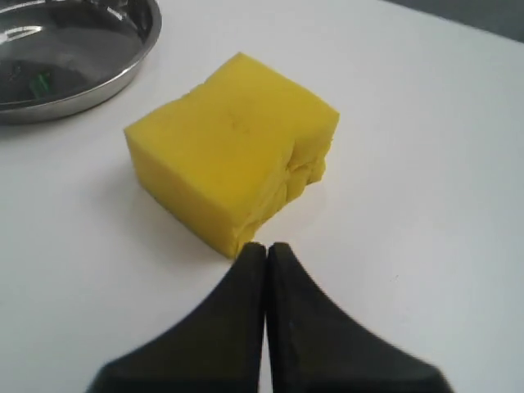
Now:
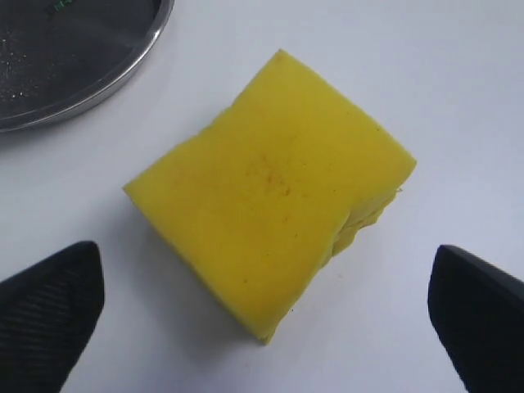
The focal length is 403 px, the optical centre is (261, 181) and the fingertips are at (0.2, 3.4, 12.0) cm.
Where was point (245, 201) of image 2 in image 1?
[216, 137]
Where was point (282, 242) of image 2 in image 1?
[244, 158]
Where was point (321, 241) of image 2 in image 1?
[273, 156]
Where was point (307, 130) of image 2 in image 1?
[260, 96]
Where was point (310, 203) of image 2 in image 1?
[265, 136]
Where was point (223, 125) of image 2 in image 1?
[198, 93]
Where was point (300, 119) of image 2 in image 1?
[255, 90]
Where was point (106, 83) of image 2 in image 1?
[107, 79]
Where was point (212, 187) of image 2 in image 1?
[192, 129]
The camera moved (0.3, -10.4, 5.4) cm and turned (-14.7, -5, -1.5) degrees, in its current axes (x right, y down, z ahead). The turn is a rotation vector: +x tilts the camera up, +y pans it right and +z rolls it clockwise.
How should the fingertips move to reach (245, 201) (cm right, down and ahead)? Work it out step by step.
Match in image 1: (216, 137)
Lens distortion: small
Corrected for the turn = (216, 137) rotated by (14.7, 5, 1.5) degrees = (252, 27)
Disparity in y = 27 - 201 = -174 px
Pixels from centre = 27 - 181 = -154 px
Depth = (focal length × move down - pixels from centre × move ahead) / disparity = (403 × (-10.4) - (-154) × 5.4) / (-174) = (-4191.2 - (-831.6)) / (-174) = -3359.6 / (-174) = 19.3 cm
Right of the camera = (x - centre x) × depth / focal length = (245 - 261) × 19.3 / 403 = -0.8 cm
Down from the camera = (y - centre y) × depth / focal length = (201 - 181) × 19.3 / 403 = 1.0 cm
From the fingertips = (right, down, depth) - fingertips = (-0.8, 1.0, 19.3) - (0.2, 3.4, 12.0) = (-1.0, -2.4, 7.3) cm
Between the fingers? no
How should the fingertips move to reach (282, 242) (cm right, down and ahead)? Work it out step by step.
Match in image 1: (244, 158)
Lens distortion: small
Corrected for the turn = (244, 158) rotated by (14.7, 5, 1.5) degrees = (281, 50)
Disparity in y = 50 - 242 = -192 px
Pixels from centre = 50 - 181 = -131 px
Depth = (focal length × move down - pixels from centre × move ahead) / disparity = (403 × (-10.4) - (-131) × 5.4) / (-192) = (-4191.2 - (-707.4)) / (-192) = -3483.8 / (-192) = 18.1 cm
Right of the camera = (x - centre x) × depth / focal length = (282 - 261) × 18.1 / 403 = 0.9 cm
Down from the camera = (y - centre y) × depth / focal length = (242 - 181) × 18.1 / 403 = 2.7 cm
From the fingertips = (right, down, depth) - fingertips = (0.9, 2.7, 18.1) - (0.2, 3.4, 12.0) = (0.7, -0.7, 6.1) cm
Between the fingers? no
